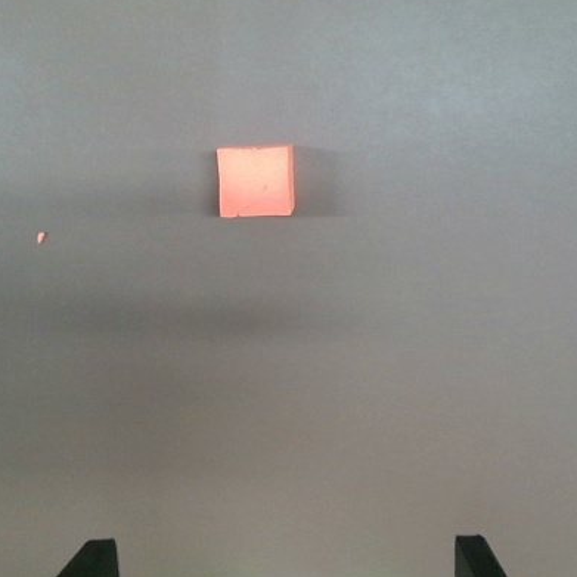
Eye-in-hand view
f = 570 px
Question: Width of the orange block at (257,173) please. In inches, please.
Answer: 2.6in

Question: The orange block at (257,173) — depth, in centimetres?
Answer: 50.4cm

